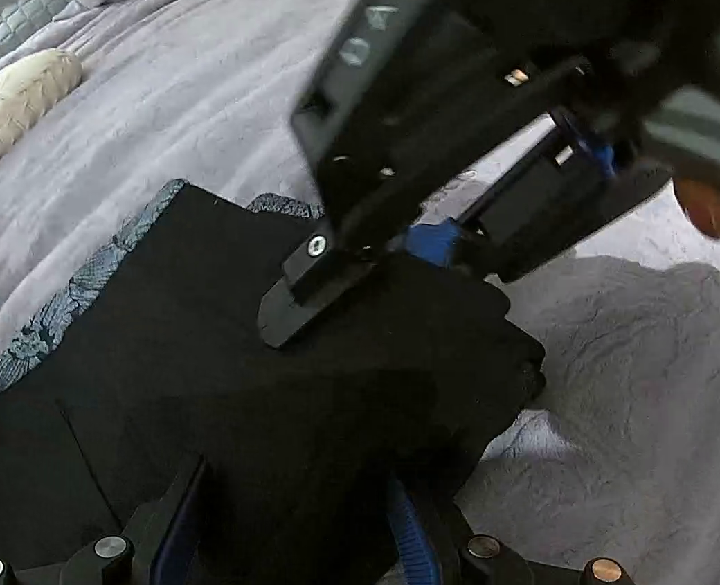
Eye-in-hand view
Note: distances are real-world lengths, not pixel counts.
distance point (x=38, y=228) to point (x=225, y=141): 115 mm
nearer the camera, point (x=414, y=426) or point (x=28, y=237): point (x=414, y=426)
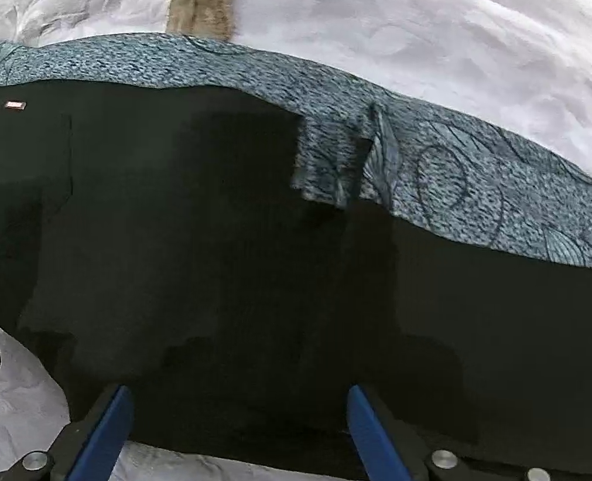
distance point (x=288, y=333) to point (x=163, y=255): 69 mm
nearer the camera, point (x=495, y=395) or point (x=36, y=270): point (x=495, y=395)
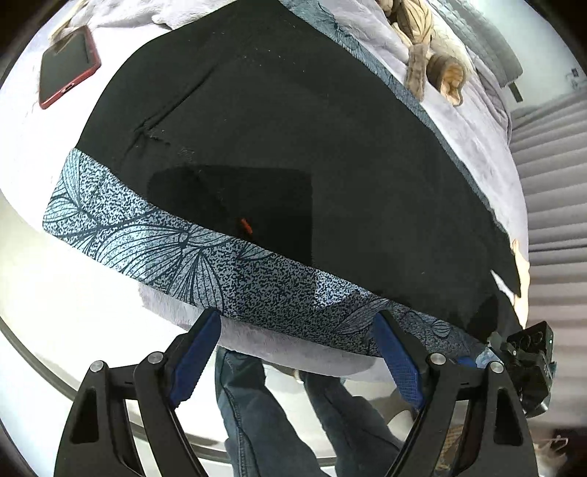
distance point (x=418, y=383) to point (x=264, y=272): 97 mm
nearer the camera, point (x=236, y=157) or point (x=327, y=61): point (x=236, y=157)
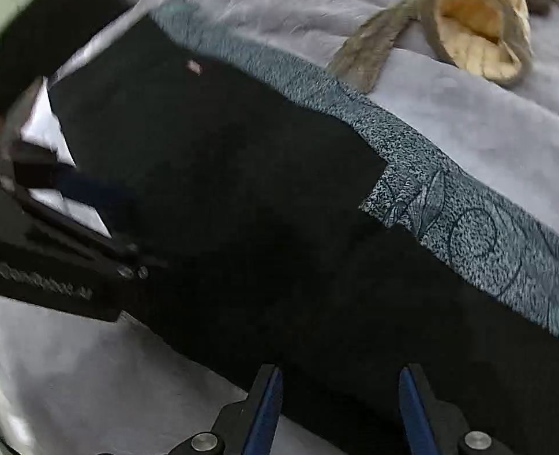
distance point (x=74, y=225) to point (x=539, y=12): 650 mm
nearer the camera, point (x=438, y=237) or point (x=379, y=385): point (x=379, y=385)
